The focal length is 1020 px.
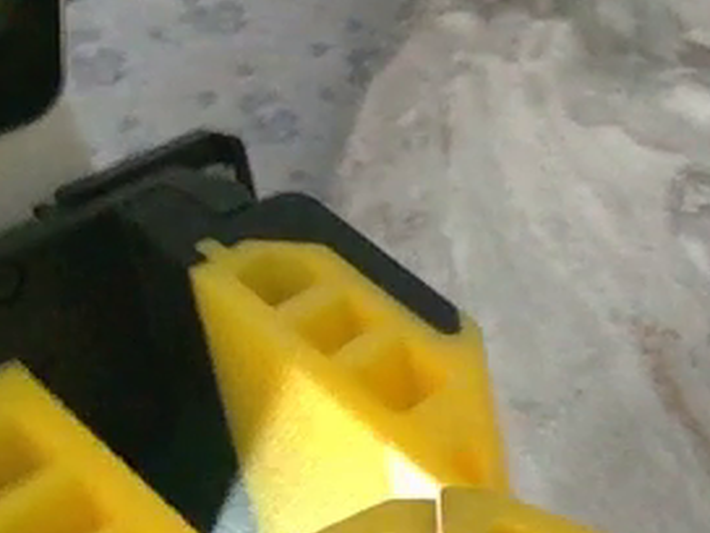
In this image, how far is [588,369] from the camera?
0.43m

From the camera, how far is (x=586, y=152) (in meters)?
0.46

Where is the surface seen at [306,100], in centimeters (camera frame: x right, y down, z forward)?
(-3.4, -11.8, 71.9)

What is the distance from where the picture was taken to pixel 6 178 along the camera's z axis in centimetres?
13.8

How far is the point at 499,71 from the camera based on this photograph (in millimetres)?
531

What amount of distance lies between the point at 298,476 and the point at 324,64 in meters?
0.61

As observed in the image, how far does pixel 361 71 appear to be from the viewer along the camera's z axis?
2.397 feet

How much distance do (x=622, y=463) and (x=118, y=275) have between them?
0.961ft

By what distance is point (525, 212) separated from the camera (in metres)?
0.48

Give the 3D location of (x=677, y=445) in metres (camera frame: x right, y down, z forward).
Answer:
(0.119, 0.066, 0.377)

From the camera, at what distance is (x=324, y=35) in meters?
0.71

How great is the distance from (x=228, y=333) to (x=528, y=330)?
0.34 meters

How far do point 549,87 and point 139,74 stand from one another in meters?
0.30

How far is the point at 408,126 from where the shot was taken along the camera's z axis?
60.2 cm

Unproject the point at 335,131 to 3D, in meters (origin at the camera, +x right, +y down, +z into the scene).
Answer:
(-0.013, -0.098, 0.734)

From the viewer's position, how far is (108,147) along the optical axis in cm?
67.6

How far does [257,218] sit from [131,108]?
0.55 metres

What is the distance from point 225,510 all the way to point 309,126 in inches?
23.34
